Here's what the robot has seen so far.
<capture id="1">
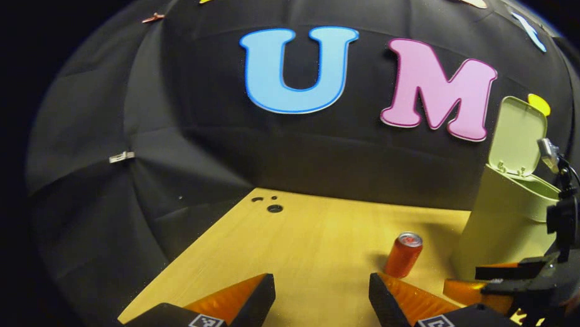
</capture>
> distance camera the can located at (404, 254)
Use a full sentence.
The distance between the lens and the can located at (404, 254) is 307 mm.
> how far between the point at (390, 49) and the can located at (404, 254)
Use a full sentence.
distance from the point at (390, 49) to the can located at (404, 254) is roughly 585 mm
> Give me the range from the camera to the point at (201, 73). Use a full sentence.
The z-distance from the camera to the point at (201, 73) is 592 mm.
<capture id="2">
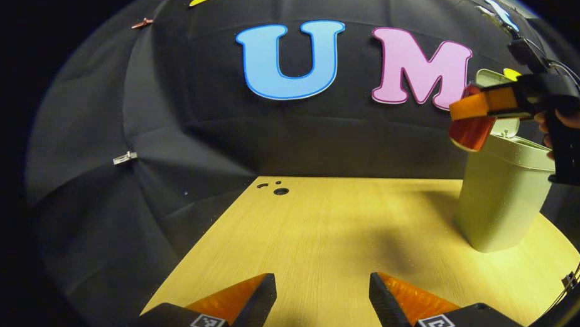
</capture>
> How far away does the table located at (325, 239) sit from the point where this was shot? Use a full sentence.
Seen from the camera, the table located at (325, 239) lies at a depth of 429 mm.
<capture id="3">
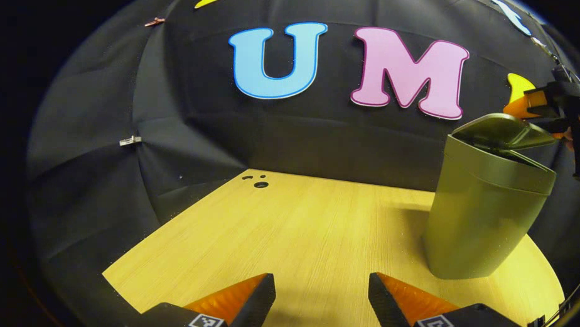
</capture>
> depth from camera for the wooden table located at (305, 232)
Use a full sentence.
The depth of the wooden table located at (305, 232) is 462 mm.
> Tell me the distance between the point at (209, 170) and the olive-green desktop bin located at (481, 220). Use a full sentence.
The distance of the point at (209, 170) from the olive-green desktop bin located at (481, 220) is about 934 mm.
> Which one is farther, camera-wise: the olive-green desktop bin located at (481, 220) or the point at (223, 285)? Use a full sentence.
From the camera's viewpoint, the farther of the olive-green desktop bin located at (481, 220) and the point at (223, 285) is the point at (223, 285).
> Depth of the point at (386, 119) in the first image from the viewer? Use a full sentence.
The range from the camera to the point at (386, 119) in the first image is 514 mm.
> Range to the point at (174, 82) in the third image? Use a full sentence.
Along the camera's viewing axis, the point at (174, 82) in the third image is 713 mm out.
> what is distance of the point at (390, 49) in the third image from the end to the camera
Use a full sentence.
The point at (390, 49) in the third image from the end is at a depth of 426 mm.
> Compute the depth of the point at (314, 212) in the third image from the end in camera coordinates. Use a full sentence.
Looking through the camera, the point at (314, 212) in the third image from the end is about 632 mm away.
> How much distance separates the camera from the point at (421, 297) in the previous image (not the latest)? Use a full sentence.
The camera sees the point at (421, 297) in the previous image (not the latest) at a depth of 77 mm.
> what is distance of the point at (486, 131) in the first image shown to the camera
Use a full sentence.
Seen from the camera, the point at (486, 131) in the first image shown lies at a depth of 392 mm.
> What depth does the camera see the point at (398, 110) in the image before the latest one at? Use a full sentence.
The camera is separated from the point at (398, 110) in the image before the latest one by 568 mm.
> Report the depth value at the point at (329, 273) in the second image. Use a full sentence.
In camera coordinates, the point at (329, 273) in the second image has a depth of 320 mm.
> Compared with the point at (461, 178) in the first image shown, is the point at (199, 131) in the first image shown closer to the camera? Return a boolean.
False
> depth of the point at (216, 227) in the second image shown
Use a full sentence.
The camera sees the point at (216, 227) in the second image shown at a depth of 510 mm.
